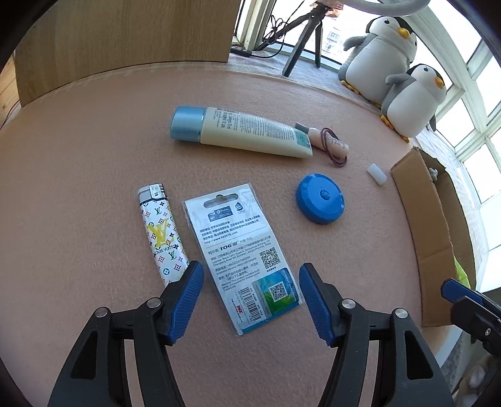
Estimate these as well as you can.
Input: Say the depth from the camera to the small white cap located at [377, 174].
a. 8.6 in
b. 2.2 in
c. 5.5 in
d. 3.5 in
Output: a
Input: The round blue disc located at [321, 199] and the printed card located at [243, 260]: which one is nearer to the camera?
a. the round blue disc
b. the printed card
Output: b
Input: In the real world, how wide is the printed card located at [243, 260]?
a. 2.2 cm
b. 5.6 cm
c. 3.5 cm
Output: b
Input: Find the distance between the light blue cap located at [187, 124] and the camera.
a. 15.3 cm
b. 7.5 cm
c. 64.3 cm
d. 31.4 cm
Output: a
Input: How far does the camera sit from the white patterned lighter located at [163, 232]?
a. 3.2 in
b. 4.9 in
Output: b
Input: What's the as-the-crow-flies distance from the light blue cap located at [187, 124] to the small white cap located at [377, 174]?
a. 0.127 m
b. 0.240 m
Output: b
